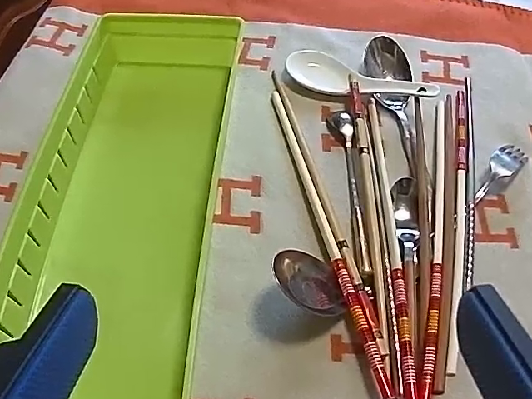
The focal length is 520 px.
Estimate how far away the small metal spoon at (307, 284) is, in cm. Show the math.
Physical span ≈ 4.1 cm
Edge pixels: (291, 250), (324, 317)
Apparent span = √((324 − 291)² + (317 − 250)²) = 75 px
Depth = focal length × physical span / apparent span = 520 × 4.1 / 75 = 28.4 cm
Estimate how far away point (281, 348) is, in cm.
26.7
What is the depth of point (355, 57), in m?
0.42
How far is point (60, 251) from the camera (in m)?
0.30
